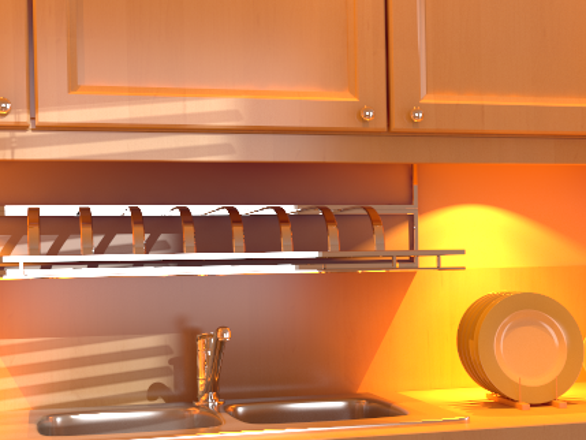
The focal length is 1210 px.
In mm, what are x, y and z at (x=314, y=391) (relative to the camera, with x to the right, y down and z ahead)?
(44, 345, 2438)

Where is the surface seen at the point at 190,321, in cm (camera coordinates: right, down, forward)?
(-20, 20, 240)

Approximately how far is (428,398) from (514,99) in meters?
0.60

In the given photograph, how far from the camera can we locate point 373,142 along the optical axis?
85.7 inches

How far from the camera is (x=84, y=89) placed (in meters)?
2.06

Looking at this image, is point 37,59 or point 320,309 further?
point 320,309

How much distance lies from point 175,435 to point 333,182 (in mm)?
778

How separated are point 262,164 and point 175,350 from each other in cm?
40

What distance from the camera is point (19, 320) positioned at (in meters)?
2.33

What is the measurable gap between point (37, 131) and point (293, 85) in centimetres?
43

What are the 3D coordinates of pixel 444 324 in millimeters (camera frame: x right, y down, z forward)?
(315, 217, 2498)

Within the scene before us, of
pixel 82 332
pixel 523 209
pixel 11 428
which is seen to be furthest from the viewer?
pixel 523 209

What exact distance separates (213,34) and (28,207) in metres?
0.52

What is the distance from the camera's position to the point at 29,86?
80.2 inches

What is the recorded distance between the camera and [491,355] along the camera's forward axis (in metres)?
2.14

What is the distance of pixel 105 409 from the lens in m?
2.23

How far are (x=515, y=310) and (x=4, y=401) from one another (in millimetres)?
966

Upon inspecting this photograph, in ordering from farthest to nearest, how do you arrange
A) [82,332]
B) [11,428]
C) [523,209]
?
1. [523,209]
2. [82,332]
3. [11,428]

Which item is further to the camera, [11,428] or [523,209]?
[523,209]

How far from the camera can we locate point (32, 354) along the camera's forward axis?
2337mm

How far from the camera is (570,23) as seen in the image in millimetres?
2238

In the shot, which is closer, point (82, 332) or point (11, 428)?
point (11, 428)

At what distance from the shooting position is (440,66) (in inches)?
86.0
